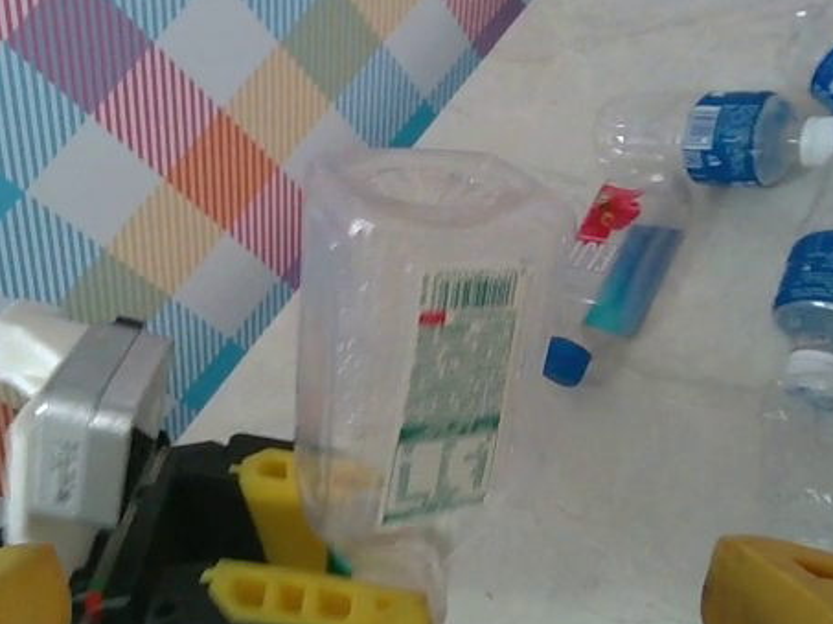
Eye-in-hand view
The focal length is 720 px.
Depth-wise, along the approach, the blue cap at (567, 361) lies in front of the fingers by 33.9 centimetres.
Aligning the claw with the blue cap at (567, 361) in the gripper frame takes 12.4 centimetres right and 16.6 centimetres down.
